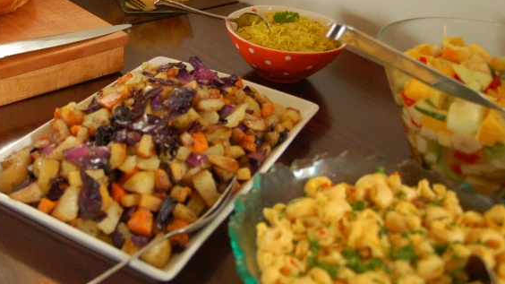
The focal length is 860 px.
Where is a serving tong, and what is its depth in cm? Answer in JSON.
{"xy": [406, 64], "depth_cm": 83.9}
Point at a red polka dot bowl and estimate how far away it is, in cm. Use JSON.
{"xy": [281, 58], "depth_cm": 109.9}
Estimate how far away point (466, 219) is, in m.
0.770
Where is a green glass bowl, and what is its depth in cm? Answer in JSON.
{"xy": [293, 186], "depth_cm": 82.1}
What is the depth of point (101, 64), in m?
1.150
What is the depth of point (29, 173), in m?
0.889
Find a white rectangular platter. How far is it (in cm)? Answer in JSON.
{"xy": [197, 240], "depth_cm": 81.5}
